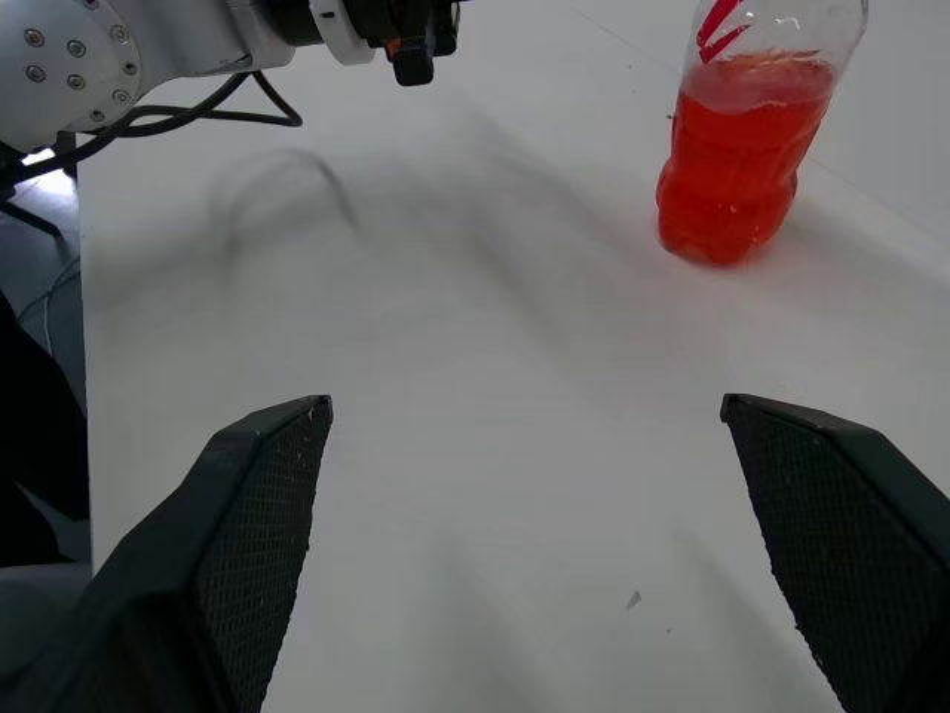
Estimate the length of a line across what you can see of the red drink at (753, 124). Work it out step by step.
Physical span ≈ 5.4 cm
Edge pixels: (676, 107), (813, 138)
Apparent span = √((813 - 676)² + (138 - 107)²) = 140 px
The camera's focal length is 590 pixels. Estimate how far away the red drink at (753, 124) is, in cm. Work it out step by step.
Depth = focal length × physical span / apparent span = 590 × 5.4 / 140 = 22.8 cm
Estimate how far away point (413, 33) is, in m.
0.218
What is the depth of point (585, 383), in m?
0.235
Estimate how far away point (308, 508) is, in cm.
9.2
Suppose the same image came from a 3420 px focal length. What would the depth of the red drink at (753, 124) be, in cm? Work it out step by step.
Depth = focal length × physical span / apparent span = 3420 × 5.4 / 140 = 131.9 cm
